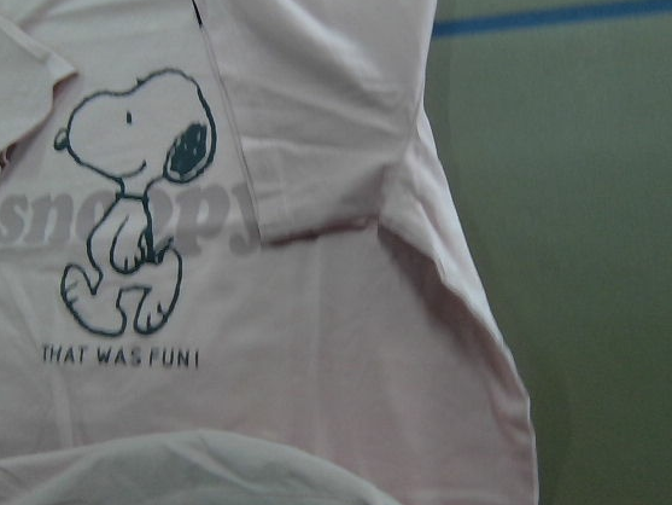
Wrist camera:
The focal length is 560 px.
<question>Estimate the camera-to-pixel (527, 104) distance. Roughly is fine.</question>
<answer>312 mm</answer>
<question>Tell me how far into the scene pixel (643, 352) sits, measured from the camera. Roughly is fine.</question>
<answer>279 mm</answer>
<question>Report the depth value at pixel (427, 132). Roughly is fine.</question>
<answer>314 mm</answer>
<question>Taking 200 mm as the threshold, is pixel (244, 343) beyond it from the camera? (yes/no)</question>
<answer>Yes</answer>
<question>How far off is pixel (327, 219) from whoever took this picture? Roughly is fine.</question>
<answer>325 mm</answer>
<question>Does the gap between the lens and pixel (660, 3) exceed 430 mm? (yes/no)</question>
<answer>No</answer>
